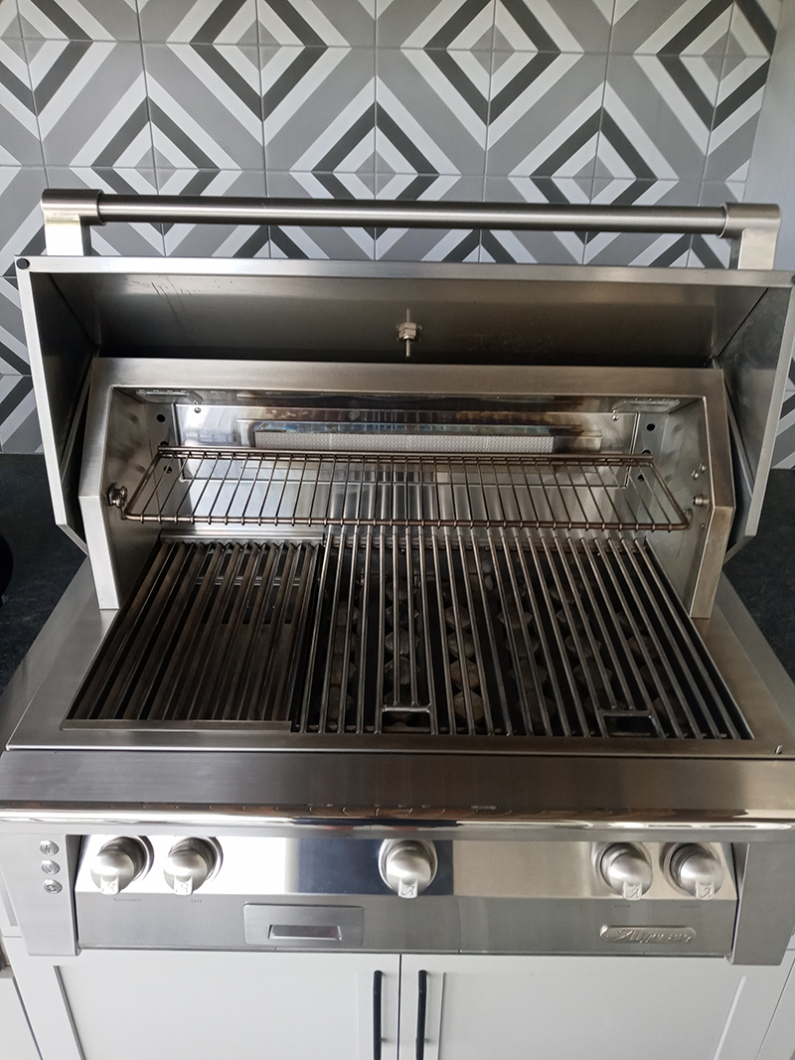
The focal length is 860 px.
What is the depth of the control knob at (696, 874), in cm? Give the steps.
Endpoints: (696, 843), (696, 898)
Real span: about 6.8 cm
Apparent span = 898 - 843 = 55 px
Depth = focal length * real span / apparent span = 860 * 6.8 / 55 = 106.3 cm
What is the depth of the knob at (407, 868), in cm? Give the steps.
Endpoints: (408, 840), (408, 898)
Real span: about 7.2 cm
Apparent span = 898 - 840 = 58 px
Depth = focal length * real span / apparent span = 860 * 7.2 / 58 = 106.8 cm
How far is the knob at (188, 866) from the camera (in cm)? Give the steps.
Endpoints: (191, 837), (191, 894)
Real span: about 7.0 cm
Apparent span = 894 - 837 = 57 px
Depth = focal length * real span / apparent span = 860 * 7.0 / 57 = 105.6 cm
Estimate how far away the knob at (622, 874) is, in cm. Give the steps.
Endpoints: (625, 843), (625, 898)
Real span: about 6.9 cm
Apparent span = 898 - 843 = 55 px
Depth = focal length * real span / apparent span = 860 * 6.9 / 55 = 107.9 cm
